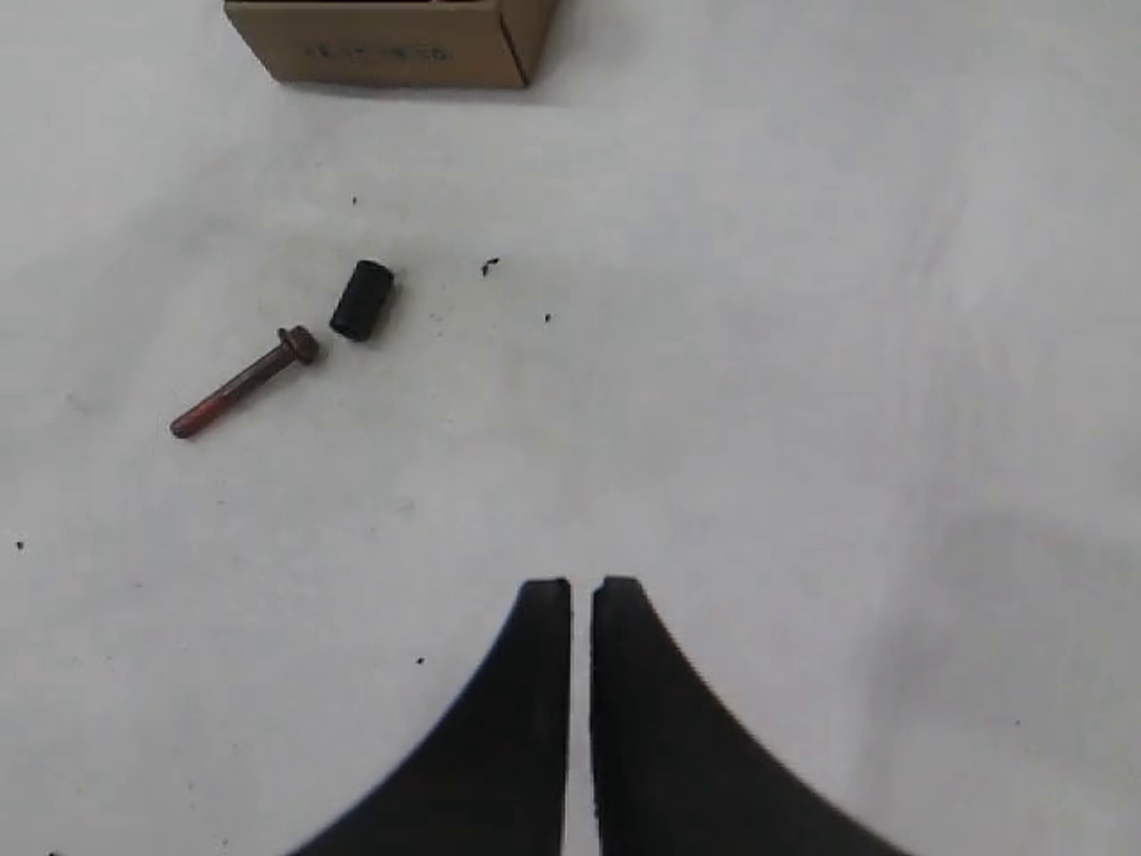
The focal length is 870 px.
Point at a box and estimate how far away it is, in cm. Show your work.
Location: (421, 43)
Edge pixels: (248, 43), (542, 43)
Apparent span = 542 - 248 = 294 px
True span ≈ 15.1 cm
Depth = focal length * true span / apparent span = 870 * 15.1 / 294 = 44.7 cm
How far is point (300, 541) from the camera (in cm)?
35.4
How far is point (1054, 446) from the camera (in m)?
0.304
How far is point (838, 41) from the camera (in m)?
0.397
